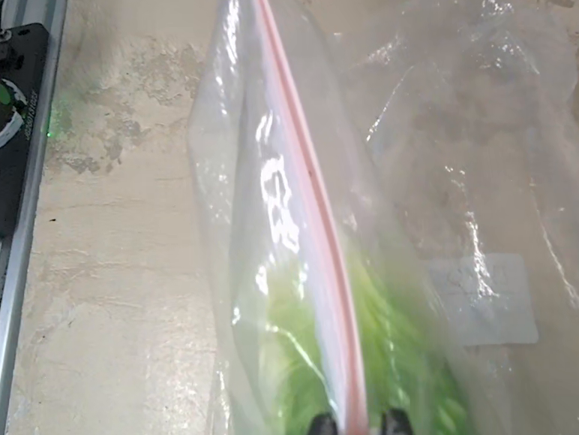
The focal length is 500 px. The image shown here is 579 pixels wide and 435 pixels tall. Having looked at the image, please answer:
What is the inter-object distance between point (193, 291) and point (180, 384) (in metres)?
0.053

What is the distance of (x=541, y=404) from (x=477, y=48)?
240 mm

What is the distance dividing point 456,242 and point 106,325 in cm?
23.0

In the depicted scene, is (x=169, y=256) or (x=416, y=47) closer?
(x=169, y=256)

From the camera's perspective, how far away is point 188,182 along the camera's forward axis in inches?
15.00

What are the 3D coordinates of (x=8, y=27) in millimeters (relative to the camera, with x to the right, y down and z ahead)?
(-260, -169, 499)

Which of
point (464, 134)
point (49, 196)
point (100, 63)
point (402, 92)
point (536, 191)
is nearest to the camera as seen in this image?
point (536, 191)

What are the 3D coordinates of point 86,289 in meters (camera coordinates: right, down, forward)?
(-0.132, 0.042, 0.365)

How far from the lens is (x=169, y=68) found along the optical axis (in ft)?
1.425

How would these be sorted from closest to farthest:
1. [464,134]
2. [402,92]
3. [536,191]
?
[536,191], [464,134], [402,92]

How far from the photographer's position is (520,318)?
0.941 ft

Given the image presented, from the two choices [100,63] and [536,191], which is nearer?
[536,191]

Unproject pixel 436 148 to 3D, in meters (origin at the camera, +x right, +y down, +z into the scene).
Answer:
(0.105, -0.046, 0.343)

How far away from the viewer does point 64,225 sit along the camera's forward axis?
1.283ft

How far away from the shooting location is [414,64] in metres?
0.378

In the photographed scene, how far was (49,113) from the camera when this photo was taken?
1.446ft

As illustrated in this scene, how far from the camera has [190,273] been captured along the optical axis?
351 millimetres

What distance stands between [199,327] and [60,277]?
0.110 metres

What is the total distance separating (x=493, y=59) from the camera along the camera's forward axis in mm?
363

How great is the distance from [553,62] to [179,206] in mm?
293

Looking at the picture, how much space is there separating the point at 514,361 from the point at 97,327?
0.848ft

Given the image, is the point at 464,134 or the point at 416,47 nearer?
the point at 464,134

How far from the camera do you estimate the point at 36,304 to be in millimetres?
369
